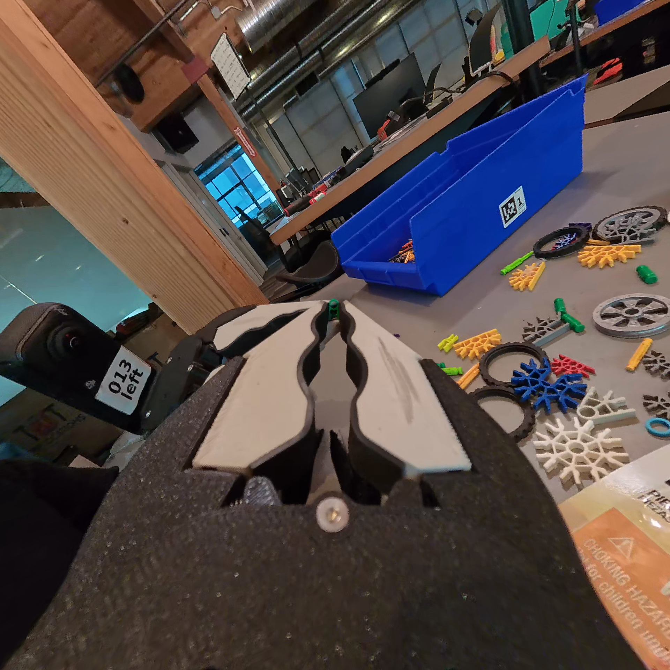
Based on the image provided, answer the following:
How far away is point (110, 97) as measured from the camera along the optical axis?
375.9 centimetres

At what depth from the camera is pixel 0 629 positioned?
0.18m

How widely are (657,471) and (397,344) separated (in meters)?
0.13

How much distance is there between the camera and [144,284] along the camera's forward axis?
64.9 cm

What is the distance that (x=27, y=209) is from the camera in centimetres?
226.1

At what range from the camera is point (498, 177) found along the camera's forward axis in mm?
306

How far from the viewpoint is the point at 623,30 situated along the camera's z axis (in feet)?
4.97

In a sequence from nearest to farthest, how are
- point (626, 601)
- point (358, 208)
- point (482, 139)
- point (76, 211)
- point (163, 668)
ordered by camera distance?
1. point (163, 668)
2. point (626, 601)
3. point (482, 139)
4. point (76, 211)
5. point (358, 208)

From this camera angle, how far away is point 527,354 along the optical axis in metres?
0.21

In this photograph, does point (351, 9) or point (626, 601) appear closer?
point (626, 601)

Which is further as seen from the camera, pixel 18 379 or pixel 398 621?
pixel 18 379

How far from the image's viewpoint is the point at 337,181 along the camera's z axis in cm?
84.6

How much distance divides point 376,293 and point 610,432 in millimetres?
328

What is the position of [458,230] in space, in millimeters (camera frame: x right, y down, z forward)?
(135, -115, 307)

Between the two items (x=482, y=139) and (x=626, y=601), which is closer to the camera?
(x=626, y=601)

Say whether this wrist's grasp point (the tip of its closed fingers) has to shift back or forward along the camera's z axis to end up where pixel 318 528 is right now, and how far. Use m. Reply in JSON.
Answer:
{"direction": "back", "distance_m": 0.103}

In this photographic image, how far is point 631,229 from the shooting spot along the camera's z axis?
0.23m

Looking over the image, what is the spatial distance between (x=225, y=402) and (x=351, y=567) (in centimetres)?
5.1

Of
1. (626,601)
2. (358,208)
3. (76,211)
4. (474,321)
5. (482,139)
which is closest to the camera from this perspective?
(626,601)

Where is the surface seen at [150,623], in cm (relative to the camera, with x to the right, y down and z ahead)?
(-2.6, 4.0, 3.9)

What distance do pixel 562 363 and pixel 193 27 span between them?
5.81 m

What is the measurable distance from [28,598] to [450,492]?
32.1 cm

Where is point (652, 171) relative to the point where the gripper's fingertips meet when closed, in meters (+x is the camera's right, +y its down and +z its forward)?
(0.326, -0.153, 0.137)

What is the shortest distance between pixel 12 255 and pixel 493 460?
125.20 inches

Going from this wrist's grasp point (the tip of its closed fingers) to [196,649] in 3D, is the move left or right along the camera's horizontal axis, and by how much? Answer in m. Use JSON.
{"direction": "left", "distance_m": 0.019}

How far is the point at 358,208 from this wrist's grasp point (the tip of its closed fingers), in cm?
68.7

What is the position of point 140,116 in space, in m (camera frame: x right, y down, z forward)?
(-2.839, -3.184, 4.094)
